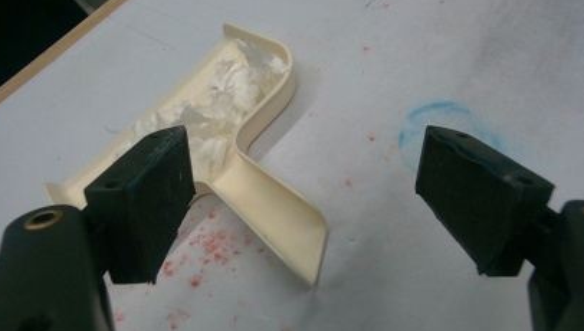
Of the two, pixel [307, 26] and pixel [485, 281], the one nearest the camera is pixel [485, 281].
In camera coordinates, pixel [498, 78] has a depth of 0.164 m.
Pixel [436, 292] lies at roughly 0.124 m from the camera.
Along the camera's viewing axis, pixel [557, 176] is 0.133 m out.
